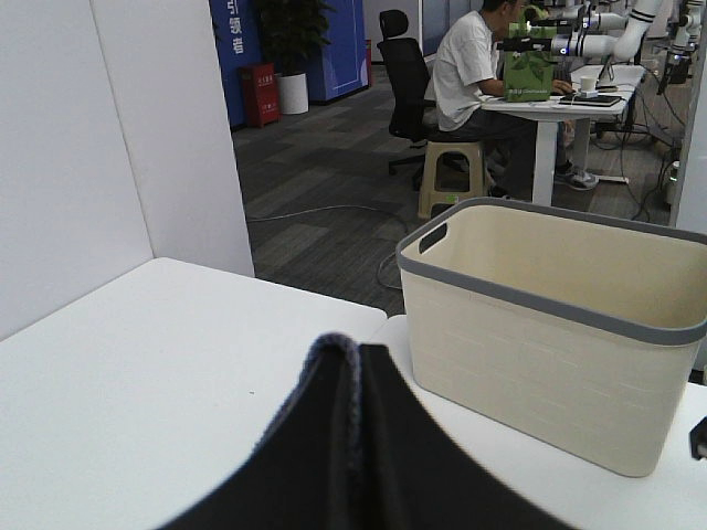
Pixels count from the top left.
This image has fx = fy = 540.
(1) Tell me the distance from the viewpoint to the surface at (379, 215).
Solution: About 326.0 centimetres.
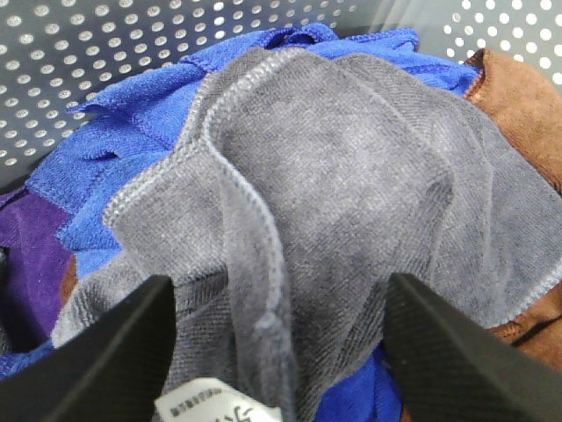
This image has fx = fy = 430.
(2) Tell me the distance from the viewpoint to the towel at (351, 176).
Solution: About 14.8 centimetres.
